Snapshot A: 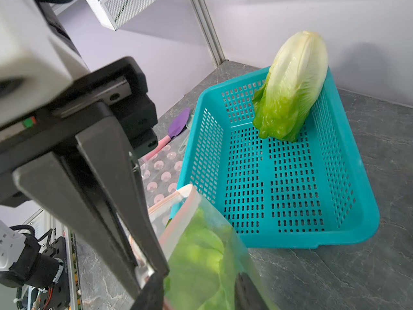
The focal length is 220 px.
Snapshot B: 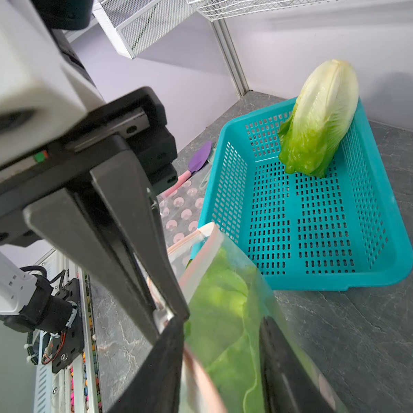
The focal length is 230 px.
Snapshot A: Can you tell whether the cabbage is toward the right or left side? right
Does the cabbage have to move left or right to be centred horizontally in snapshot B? left
